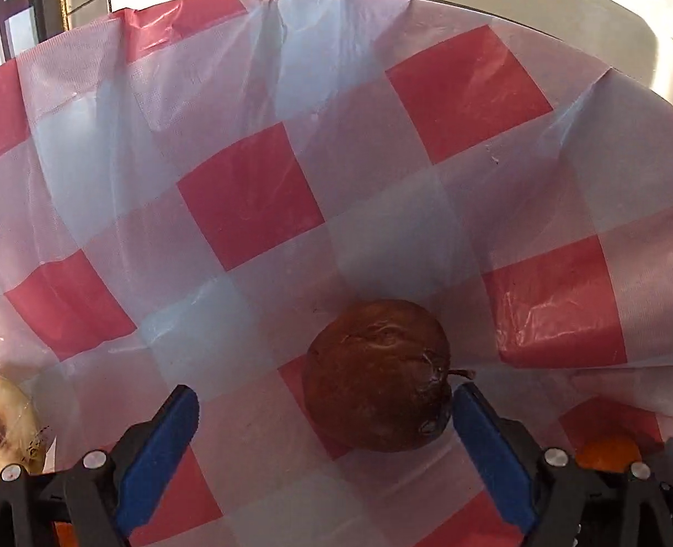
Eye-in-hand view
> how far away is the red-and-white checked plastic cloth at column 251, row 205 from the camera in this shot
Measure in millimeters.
Approx. 154 millimeters.
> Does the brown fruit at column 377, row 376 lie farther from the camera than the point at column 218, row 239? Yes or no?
No.
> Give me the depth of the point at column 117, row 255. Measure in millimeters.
Approx. 131 millimeters.
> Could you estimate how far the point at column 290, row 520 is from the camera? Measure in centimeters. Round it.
Approx. 12 centimeters.
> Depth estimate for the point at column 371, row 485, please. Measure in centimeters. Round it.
Approx. 13 centimeters.
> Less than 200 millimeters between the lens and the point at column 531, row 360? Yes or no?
Yes.
